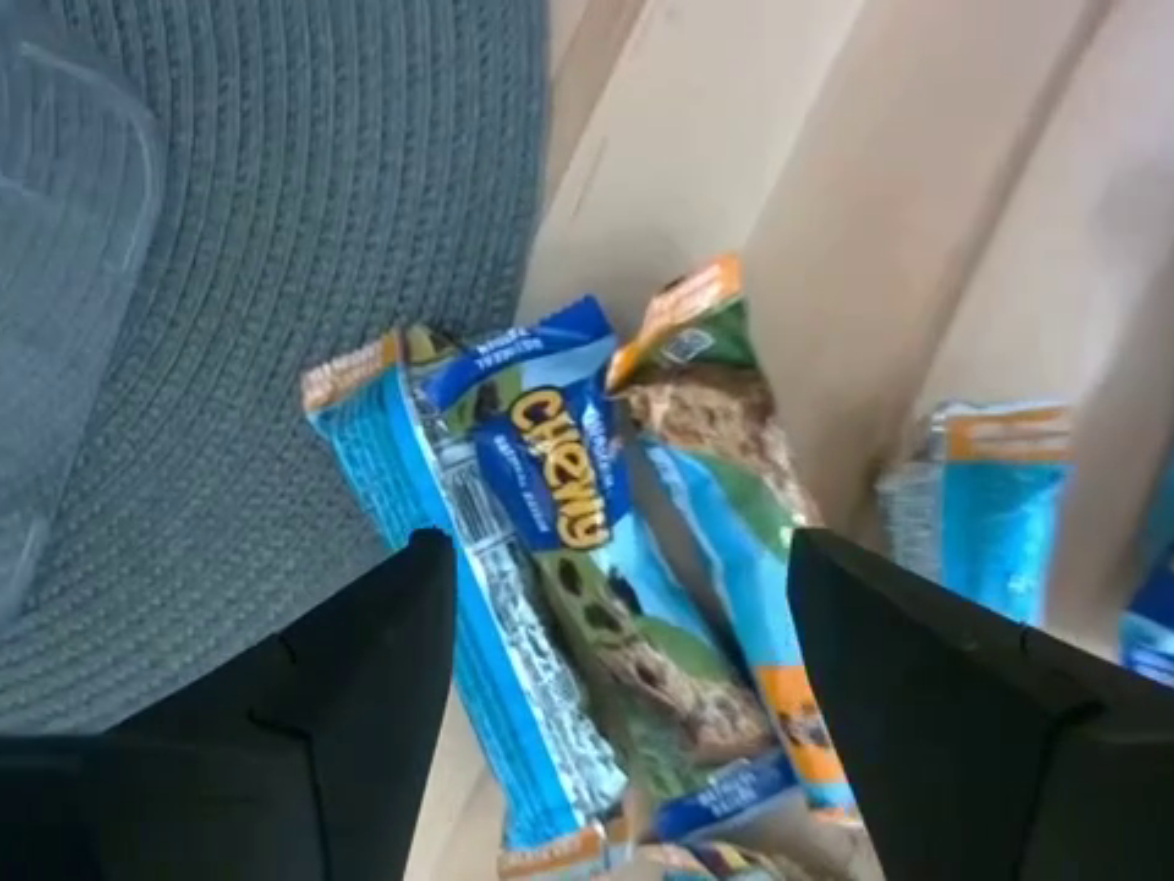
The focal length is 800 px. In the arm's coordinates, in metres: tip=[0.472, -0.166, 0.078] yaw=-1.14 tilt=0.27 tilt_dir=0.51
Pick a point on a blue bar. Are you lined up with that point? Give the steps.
Blue bar: at (549, 576)
Where the gripper would land: (623, 500)
Gap right in the image ≈ -0.016 m
Gap up in the image ≈ -0.018 m
Image right, in the arm's axes = (cos(yaw), sin(yaw)) = (cos(-1.14), sin(-1.14)) = (0.418, -0.909)
Image up, in the arm's axes = (-sin(yaw), cos(yaw)) = (0.909, 0.418)
Move = gap right × image right + gap up × image up = -0.016 × (0.418, -0.909) + (-0.018) × (0.909, 0.418) = (-0.023, 0.007) m
Goal = tip + move = (0.472, -0.166) + (-0.023, 0.007) = (0.449, -0.159) m
Length of the move = √((-0.023)² + 0.007²) = 0.024 m
Lined up (within 0.02 m)? 0.024 ≥ 0.02, so no
